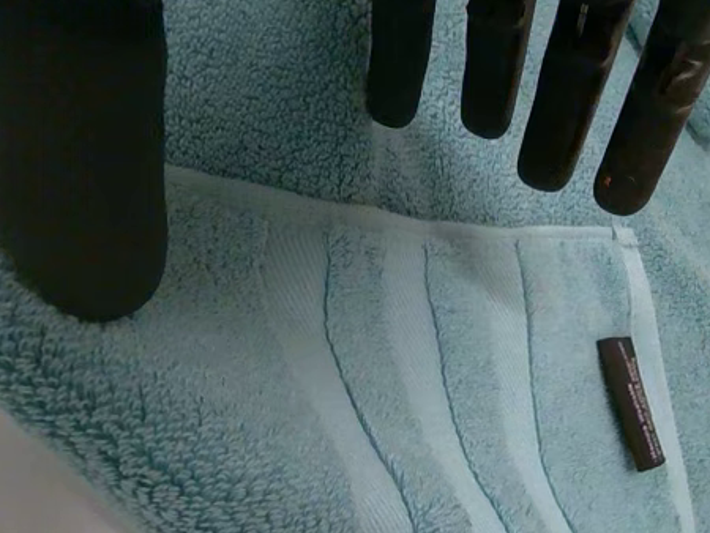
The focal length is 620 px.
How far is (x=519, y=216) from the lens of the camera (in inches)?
8.87

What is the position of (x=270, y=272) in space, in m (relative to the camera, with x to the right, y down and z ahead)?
(-0.021, 0.001, 0.156)

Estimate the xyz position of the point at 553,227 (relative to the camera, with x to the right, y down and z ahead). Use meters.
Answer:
(0.077, -0.015, 0.237)

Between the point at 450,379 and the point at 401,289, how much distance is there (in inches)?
1.24

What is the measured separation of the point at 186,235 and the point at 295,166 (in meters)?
0.037

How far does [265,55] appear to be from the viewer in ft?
0.538

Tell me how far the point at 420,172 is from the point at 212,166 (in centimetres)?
6.9

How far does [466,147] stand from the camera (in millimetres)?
210

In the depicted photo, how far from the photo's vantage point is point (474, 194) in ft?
0.691

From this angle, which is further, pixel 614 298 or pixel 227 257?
pixel 614 298

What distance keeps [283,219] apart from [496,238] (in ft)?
0.284

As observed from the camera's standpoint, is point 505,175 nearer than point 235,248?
No

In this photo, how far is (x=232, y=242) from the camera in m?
0.151

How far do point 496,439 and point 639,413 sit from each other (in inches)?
3.21

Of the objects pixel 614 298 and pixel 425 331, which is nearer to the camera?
pixel 425 331

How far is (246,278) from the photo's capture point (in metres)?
0.151

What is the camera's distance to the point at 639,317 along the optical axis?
0.261 m

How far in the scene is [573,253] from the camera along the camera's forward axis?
0.243m

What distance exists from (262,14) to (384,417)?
0.110 m

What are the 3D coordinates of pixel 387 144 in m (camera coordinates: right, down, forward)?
(0.010, -0.036, 0.186)

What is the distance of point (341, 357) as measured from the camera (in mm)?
161
